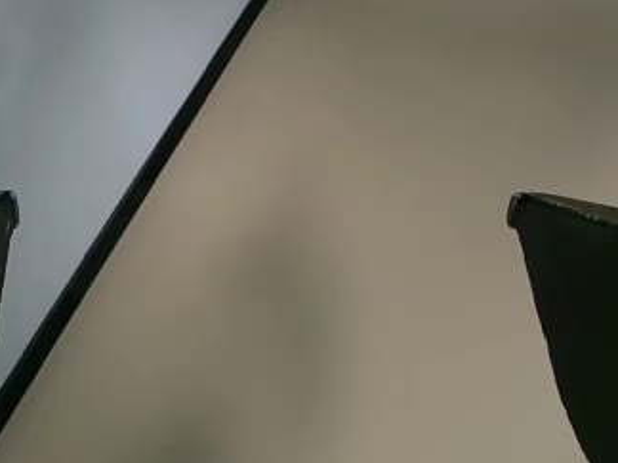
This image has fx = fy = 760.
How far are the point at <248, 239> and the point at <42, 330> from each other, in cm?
Estimated: 5.6 centimetres.
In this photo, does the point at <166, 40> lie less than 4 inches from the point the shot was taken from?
No.
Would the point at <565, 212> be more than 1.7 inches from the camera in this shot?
Yes.
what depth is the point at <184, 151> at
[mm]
Approximately 184 millimetres.
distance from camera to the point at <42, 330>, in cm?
I'd estimate 13.4 centimetres.
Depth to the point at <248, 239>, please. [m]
Roughly 0.176 metres from the viewpoint.
